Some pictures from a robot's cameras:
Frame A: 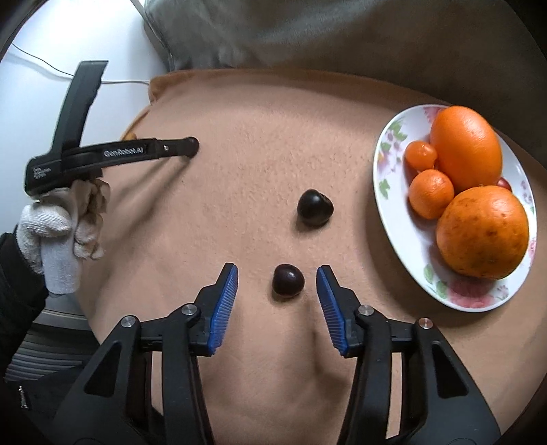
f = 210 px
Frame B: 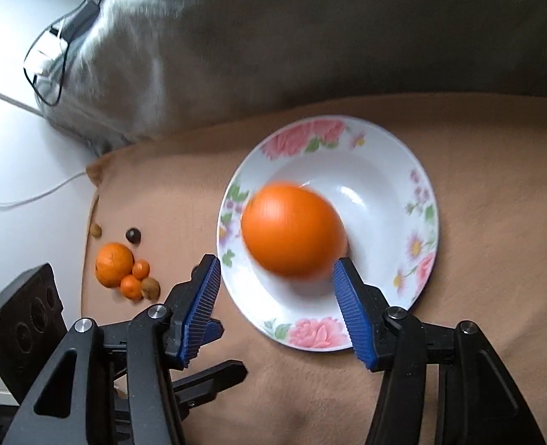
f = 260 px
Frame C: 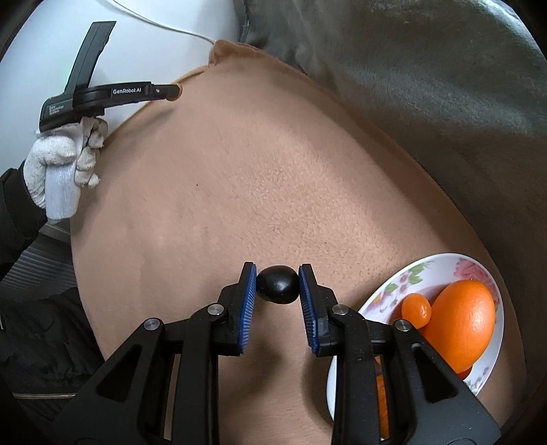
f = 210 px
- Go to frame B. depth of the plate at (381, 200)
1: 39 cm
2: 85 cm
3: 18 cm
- 3
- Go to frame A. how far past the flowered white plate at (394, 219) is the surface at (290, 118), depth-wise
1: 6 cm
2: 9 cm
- 2
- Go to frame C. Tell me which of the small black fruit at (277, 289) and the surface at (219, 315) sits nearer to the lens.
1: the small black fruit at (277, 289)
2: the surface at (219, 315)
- 2
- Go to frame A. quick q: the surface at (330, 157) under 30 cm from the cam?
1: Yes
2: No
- 1
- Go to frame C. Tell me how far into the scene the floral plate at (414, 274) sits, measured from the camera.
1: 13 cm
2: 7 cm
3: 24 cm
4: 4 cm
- 1
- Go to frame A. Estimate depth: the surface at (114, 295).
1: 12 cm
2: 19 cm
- 2
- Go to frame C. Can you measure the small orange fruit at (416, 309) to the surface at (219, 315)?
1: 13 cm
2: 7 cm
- 1
